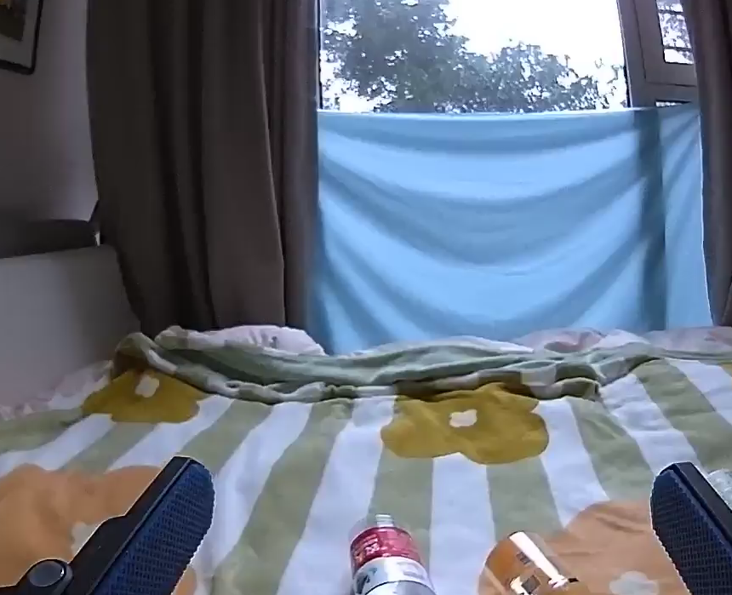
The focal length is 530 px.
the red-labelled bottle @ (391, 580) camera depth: 36 cm
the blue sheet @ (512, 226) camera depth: 129 cm
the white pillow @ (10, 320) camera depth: 81 cm
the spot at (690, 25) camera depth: 107 cm
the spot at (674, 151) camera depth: 122 cm
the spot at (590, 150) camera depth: 125 cm
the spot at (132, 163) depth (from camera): 120 cm
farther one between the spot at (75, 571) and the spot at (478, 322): The spot at (478, 322)
